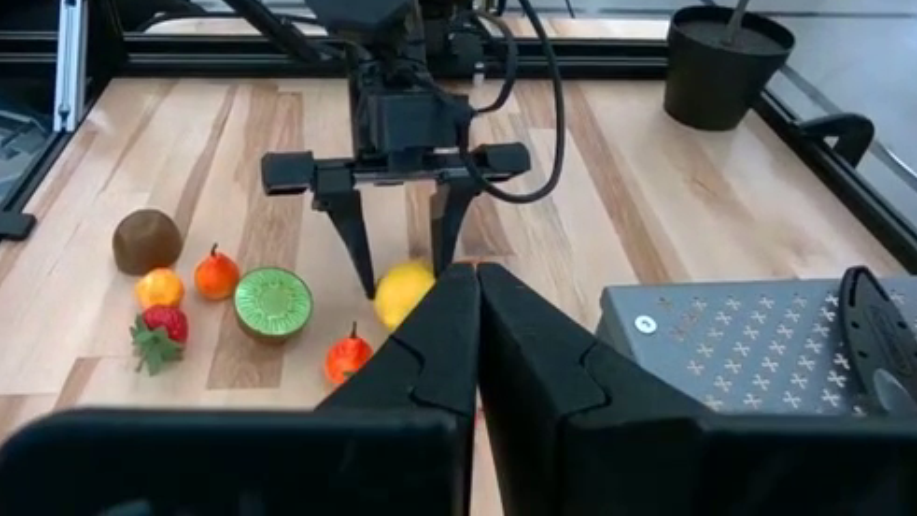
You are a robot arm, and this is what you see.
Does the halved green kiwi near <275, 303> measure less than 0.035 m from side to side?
No
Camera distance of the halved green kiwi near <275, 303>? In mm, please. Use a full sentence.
Measured from the camera, the halved green kiwi near <275, 303> is 394 mm away.
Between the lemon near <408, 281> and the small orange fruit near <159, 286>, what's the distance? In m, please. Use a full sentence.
Taking depth into account, the lemon near <408, 281> and the small orange fruit near <159, 286> are 0.168 m apart.
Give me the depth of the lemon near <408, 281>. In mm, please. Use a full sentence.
The camera is separated from the lemon near <408, 281> by 414 mm.
